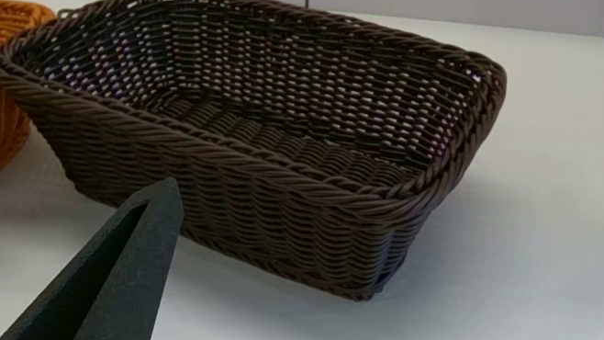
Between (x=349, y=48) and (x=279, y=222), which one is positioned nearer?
(x=279, y=222)

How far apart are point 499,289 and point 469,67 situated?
0.493 feet

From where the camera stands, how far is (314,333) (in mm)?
323

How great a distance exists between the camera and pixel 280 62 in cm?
47.1

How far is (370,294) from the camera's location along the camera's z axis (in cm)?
33.5

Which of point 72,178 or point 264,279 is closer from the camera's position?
point 264,279

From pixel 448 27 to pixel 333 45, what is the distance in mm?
299

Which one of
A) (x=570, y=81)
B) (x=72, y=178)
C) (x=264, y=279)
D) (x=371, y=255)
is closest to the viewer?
(x=371, y=255)

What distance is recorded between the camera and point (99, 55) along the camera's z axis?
1.480 ft

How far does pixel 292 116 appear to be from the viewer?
482 mm

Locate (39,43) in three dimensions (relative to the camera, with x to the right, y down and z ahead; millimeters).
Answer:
(-168, -81, 406)

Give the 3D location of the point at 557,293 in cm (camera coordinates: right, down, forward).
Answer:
(15.7, 7.5, 34.6)

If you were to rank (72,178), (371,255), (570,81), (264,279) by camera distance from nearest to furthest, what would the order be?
(371,255) → (264,279) → (72,178) → (570,81)

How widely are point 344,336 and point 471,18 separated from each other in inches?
19.46

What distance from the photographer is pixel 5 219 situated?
406mm

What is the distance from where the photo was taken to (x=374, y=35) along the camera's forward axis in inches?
16.87

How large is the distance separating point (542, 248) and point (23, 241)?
13.23 inches

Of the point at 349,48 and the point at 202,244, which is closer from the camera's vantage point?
the point at 202,244

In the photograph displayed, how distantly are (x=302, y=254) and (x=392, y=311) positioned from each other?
63 mm

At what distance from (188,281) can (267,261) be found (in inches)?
1.92

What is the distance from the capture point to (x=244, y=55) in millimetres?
484

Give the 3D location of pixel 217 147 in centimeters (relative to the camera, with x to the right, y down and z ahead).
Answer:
(-4.2, -1.1, 30.9)

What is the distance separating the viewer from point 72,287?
0.091 metres
